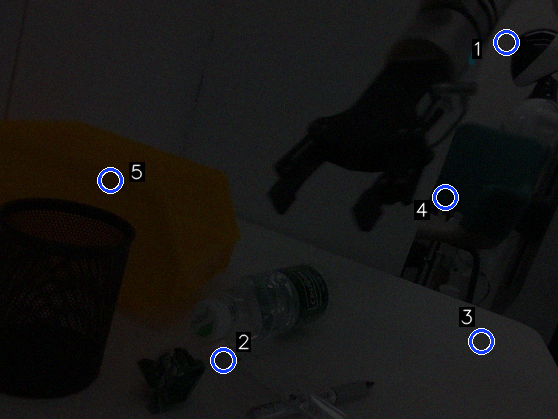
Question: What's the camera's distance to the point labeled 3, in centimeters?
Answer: I'd say 65.1 cm.

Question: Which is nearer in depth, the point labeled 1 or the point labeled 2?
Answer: The point labeled 2, by the look of it.

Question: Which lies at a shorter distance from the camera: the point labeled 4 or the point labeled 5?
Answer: The closer one is the point labeled 5.

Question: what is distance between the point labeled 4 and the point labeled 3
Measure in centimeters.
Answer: It's about 121.0 cm.

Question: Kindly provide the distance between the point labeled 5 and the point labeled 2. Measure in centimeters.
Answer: Somewhere around 17.5 cm.

